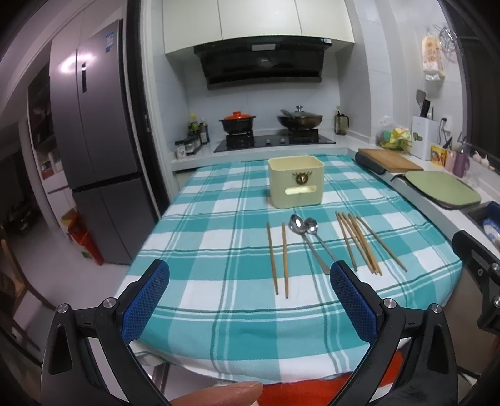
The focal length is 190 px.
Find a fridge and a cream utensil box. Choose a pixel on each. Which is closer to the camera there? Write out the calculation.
Fridge: at (103, 160), depth: about 95.7 cm
Cream utensil box: at (296, 178), depth: about 53.0 cm
Depths: 53.0 < 95.7
Answer: cream utensil box
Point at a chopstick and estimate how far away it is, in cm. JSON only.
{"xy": [273, 265], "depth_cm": 38.1}
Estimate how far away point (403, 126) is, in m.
0.831
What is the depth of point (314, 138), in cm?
116.2
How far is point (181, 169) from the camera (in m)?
1.045
